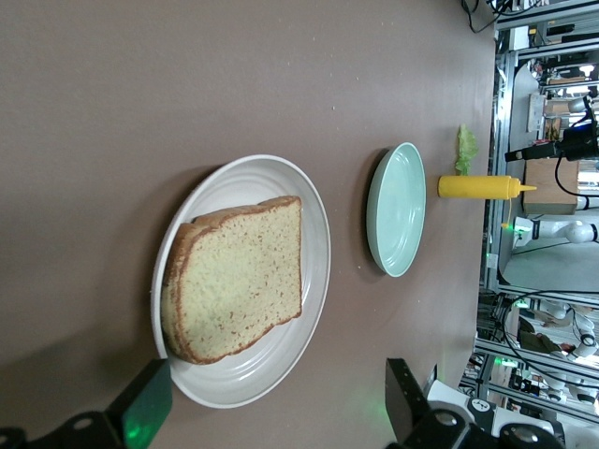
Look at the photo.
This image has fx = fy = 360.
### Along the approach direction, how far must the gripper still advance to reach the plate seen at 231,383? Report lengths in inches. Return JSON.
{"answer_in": 5.0}

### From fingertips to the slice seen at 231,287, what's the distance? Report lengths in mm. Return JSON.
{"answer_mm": 111}

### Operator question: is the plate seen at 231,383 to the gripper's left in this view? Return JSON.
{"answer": true}

